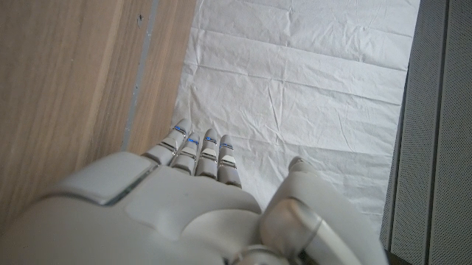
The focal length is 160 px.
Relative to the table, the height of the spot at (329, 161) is 561 millimeters.
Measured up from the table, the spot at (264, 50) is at 254 millimeters.
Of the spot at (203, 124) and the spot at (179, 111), the spot at (203, 124) is higher.
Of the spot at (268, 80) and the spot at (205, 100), the spot at (268, 80) is higher.
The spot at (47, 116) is 0 millimeters above the table.
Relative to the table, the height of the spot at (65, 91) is 0 millimeters.
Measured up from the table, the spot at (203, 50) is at 53 millimeters.
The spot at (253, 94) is 244 millimeters above the table.
